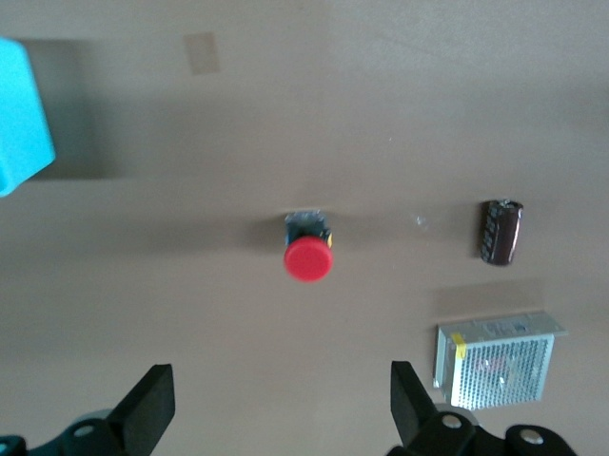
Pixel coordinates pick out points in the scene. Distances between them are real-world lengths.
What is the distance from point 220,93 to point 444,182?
0.22 m

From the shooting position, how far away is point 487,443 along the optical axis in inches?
4.01

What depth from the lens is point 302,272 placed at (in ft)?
0.97

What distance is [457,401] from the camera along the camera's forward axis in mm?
420

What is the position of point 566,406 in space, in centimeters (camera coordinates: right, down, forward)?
(34.9, 23.4, 49.2)

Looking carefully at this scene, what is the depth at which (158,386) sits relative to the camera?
0.13 m

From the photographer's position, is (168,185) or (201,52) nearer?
(201,52)

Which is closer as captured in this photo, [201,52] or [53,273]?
[201,52]

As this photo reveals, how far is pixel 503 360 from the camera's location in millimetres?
399

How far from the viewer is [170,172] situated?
327 millimetres

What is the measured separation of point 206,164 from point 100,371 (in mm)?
271

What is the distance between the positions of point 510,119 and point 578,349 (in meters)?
0.31

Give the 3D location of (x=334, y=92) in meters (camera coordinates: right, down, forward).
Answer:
(0.023, -0.118, 0.311)

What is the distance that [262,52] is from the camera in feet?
0.97

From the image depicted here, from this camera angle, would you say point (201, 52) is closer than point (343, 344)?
Yes

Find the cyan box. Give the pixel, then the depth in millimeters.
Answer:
(19,114), 270 millimeters

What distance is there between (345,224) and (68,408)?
15.23 inches

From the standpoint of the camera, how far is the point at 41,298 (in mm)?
366
